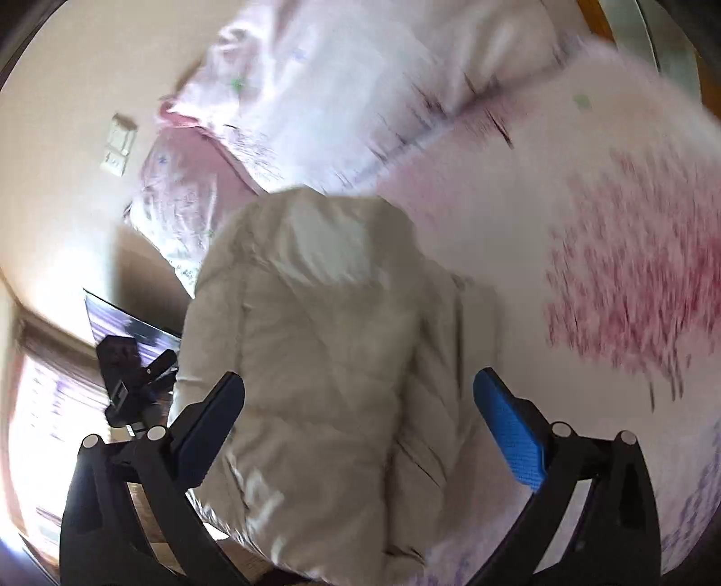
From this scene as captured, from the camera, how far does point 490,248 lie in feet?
0.66

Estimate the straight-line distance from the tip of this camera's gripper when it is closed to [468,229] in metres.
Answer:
0.16

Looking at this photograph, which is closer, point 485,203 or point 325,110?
point 485,203

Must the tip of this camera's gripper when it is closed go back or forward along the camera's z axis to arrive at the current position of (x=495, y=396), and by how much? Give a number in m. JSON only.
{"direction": "back", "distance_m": 0.040}

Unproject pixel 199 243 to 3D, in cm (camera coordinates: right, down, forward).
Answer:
(-34.9, -11.0, 52.2)

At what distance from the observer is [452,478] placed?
0.483 ft

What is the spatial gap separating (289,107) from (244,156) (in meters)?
0.14

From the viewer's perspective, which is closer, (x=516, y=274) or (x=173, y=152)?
(x=516, y=274)

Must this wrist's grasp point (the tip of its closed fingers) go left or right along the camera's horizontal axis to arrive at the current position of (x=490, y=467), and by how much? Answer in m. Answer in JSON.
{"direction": "right", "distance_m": 0.080}

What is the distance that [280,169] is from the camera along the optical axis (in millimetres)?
376

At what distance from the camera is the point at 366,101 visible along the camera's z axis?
0.26 m

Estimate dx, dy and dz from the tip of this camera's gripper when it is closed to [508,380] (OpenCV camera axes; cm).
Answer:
(9.2, 1.7, 2.1)

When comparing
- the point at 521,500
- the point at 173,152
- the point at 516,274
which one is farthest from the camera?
the point at 173,152

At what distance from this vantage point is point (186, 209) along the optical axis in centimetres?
47.8

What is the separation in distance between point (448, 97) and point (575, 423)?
0.33m

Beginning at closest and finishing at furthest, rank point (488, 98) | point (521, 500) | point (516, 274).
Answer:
1. point (521, 500)
2. point (516, 274)
3. point (488, 98)

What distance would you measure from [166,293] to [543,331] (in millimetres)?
1187

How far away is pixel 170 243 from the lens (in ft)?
1.79

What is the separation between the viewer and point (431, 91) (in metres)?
0.24

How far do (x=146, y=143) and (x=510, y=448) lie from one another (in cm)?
73.2

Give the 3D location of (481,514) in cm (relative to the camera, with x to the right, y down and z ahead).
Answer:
(7.6, 13.8, 12.0)

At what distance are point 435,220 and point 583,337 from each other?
17.5cm

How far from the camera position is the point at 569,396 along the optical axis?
0.391 ft

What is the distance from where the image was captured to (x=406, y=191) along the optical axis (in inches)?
12.07

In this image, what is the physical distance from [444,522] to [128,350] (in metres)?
0.44

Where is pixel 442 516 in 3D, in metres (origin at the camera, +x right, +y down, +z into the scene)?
(0.054, 0.149, 0.135)
